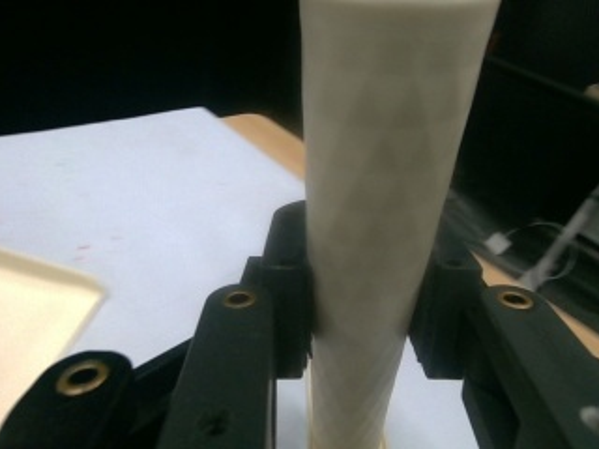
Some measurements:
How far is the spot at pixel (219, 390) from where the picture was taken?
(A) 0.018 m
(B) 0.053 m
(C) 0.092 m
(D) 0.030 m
(B) 0.053 m
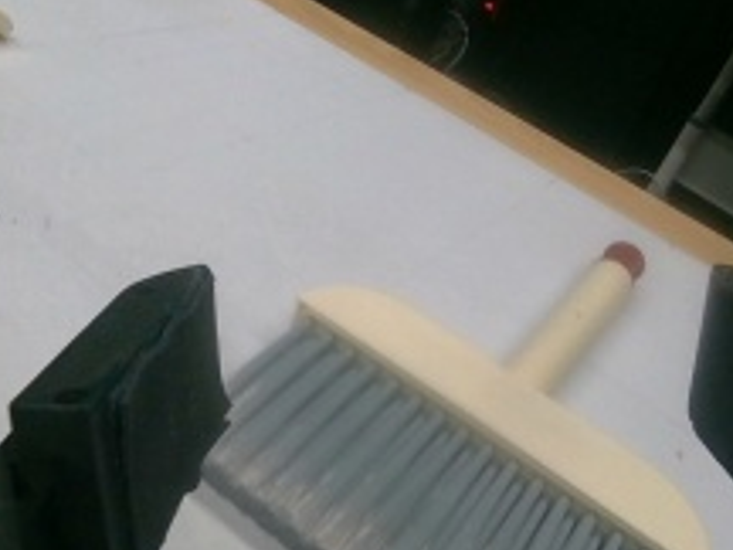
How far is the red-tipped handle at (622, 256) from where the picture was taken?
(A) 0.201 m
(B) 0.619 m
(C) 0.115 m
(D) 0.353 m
(D) 0.353 m
